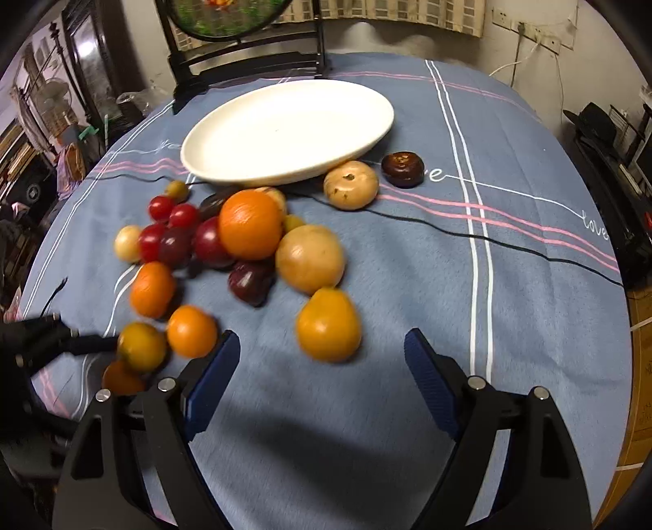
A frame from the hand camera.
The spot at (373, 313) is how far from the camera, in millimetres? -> ~159 millimetres
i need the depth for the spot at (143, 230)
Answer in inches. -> ~7.1 inches
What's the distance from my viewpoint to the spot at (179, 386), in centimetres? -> ~7.1 centimetres
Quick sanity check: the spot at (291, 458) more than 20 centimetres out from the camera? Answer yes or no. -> No
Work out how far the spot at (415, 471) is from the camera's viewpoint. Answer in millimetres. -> ~103 millimetres
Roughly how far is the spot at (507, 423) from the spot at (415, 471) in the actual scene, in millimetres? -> ~90 millimetres
